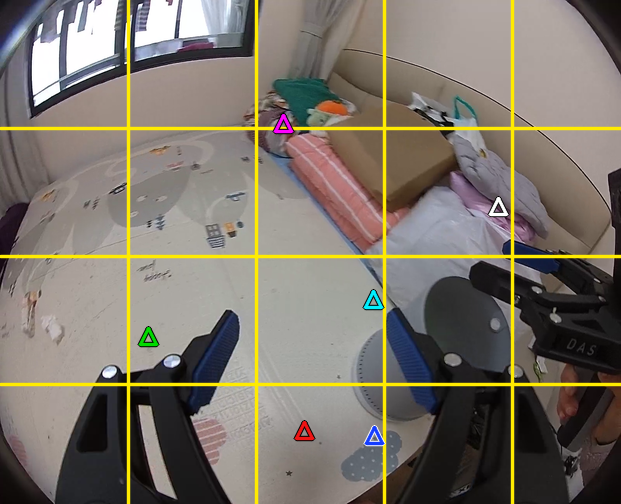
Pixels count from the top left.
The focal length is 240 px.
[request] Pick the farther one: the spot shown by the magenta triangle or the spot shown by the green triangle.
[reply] The spot shown by the magenta triangle.
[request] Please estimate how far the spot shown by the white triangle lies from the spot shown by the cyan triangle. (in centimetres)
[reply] 44.0 cm.
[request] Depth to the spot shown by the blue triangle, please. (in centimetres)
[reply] 40.2 cm.
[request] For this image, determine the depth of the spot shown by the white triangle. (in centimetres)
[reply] 48.1 cm.
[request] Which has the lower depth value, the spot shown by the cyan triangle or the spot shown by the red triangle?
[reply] The spot shown by the red triangle.
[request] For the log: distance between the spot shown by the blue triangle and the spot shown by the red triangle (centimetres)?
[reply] 16.1 cm.
